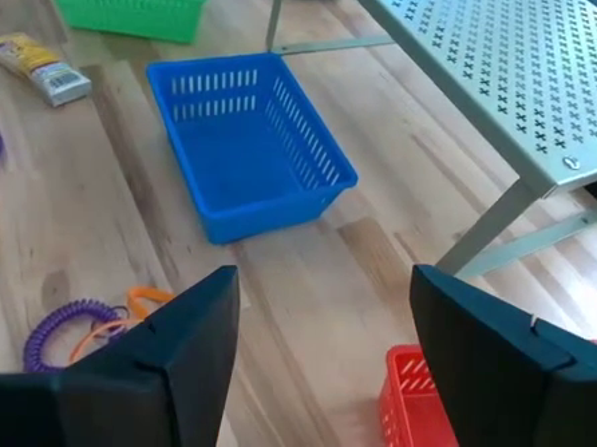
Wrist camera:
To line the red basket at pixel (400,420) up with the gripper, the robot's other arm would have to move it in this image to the left.
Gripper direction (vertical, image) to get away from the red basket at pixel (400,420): up.
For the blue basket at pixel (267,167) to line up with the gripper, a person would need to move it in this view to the right.
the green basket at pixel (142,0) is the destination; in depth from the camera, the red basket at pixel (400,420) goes farther
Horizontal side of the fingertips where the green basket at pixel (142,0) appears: left
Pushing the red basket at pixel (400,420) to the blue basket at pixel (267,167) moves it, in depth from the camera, farther
